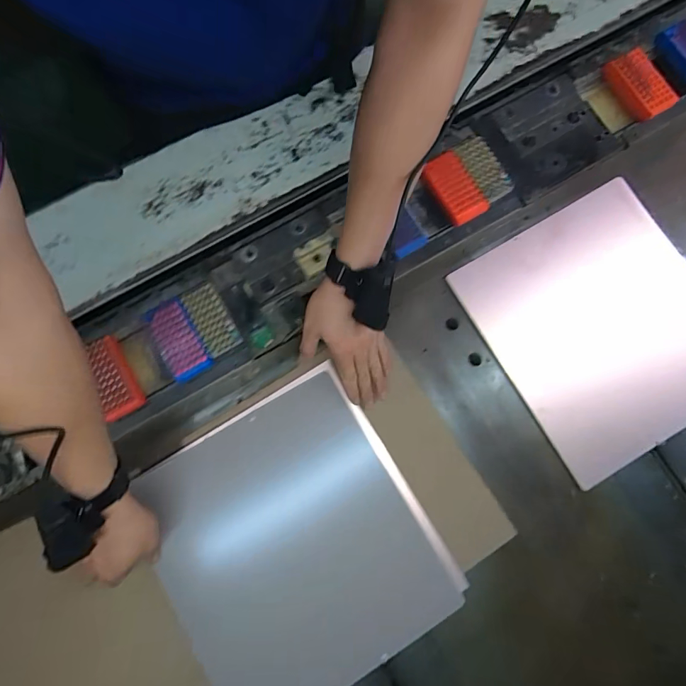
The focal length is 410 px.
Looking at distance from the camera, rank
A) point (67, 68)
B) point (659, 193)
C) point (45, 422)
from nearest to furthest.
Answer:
point (45, 422)
point (67, 68)
point (659, 193)

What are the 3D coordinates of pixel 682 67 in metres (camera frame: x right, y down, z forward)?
(0.575, -0.466, 0.702)

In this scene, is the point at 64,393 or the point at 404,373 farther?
the point at 404,373

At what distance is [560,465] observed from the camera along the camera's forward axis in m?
0.58

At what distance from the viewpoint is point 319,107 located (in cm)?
62.0

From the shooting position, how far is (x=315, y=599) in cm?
58.2

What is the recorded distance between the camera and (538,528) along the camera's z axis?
1.890 ft

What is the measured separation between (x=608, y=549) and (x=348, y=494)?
1.200ft

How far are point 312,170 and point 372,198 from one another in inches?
8.74

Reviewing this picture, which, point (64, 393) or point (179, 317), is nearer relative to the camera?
point (64, 393)

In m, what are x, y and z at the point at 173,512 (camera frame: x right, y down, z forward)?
(-0.247, 0.247, 0.605)

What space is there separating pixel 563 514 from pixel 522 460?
9.1cm

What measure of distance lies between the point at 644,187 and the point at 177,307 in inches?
29.56

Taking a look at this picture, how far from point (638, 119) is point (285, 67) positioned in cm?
58.3

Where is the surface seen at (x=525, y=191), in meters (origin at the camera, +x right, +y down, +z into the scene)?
(0.289, -0.239, 0.656)

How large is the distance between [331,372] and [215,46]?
0.50 meters

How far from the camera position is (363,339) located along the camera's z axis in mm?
526

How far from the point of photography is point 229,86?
2.061 ft

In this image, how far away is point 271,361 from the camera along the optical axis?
0.61 metres

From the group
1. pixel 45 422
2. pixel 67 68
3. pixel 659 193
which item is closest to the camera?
pixel 45 422

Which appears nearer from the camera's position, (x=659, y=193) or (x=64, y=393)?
(x=64, y=393)

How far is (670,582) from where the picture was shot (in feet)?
1.83

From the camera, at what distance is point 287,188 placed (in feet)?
1.96
